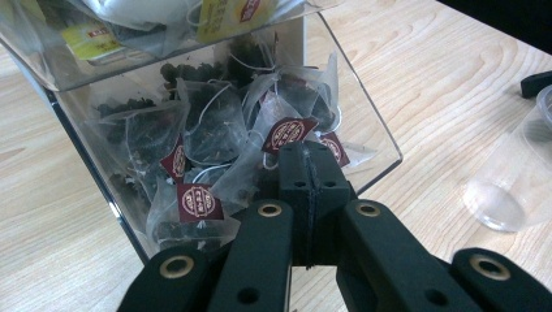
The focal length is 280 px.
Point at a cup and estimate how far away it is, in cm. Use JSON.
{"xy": [508, 189], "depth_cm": 19.2}
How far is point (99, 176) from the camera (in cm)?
10.4
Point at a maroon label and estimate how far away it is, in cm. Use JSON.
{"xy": [199, 207], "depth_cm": 13.0}
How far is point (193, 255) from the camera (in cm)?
6.0
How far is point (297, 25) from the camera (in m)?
0.164
